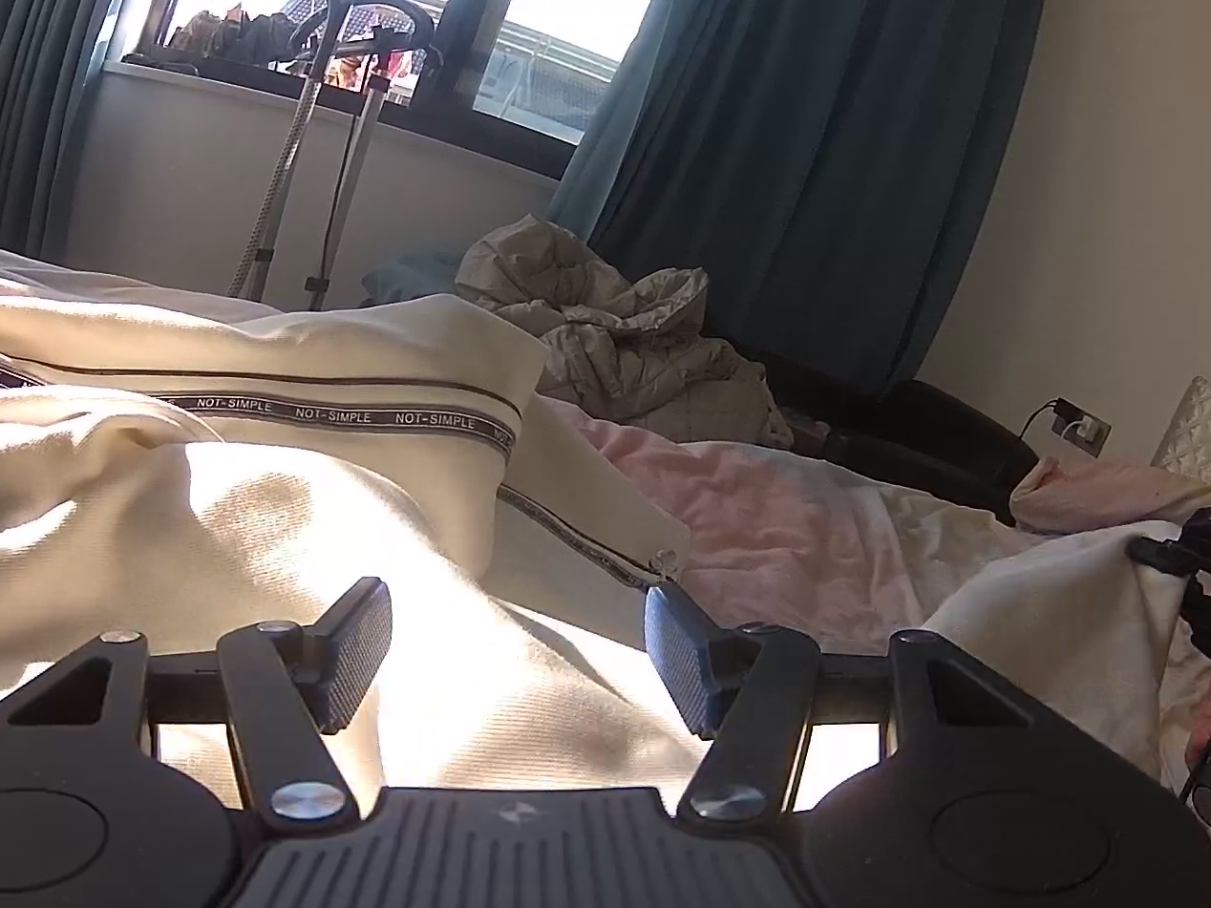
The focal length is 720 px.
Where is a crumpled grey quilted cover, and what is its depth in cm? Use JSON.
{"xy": [622, 329], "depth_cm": 130.2}
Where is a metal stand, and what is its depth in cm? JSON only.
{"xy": [356, 158], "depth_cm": 125.3}
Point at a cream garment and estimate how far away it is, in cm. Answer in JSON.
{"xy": [144, 511], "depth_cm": 24.1}
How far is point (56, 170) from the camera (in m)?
1.38
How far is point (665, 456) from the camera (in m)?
0.67
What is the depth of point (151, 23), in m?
1.48
